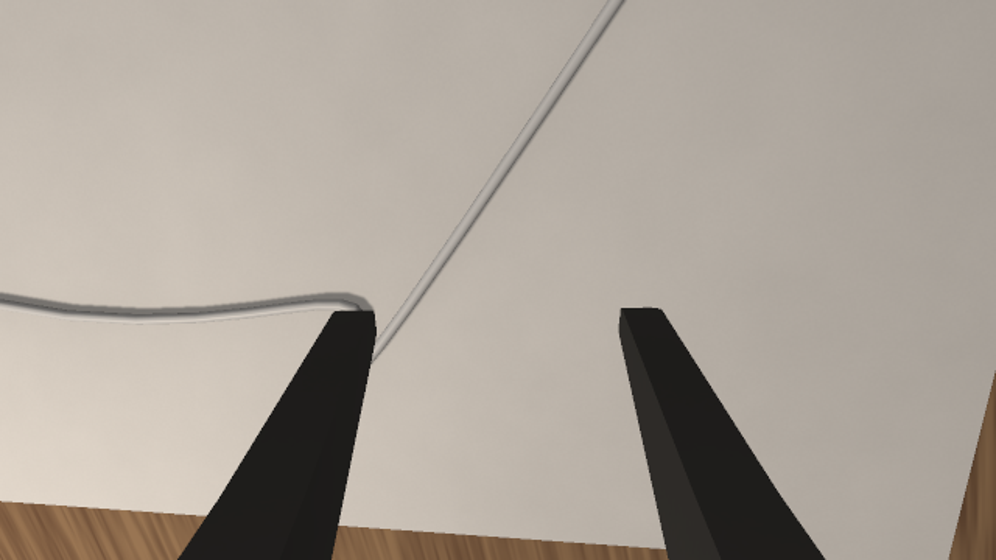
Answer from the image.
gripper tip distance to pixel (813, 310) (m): 0.113
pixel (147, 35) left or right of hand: left
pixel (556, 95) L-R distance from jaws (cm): 1.5 right
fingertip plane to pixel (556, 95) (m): 0.081
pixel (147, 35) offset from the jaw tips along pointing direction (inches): 3.9
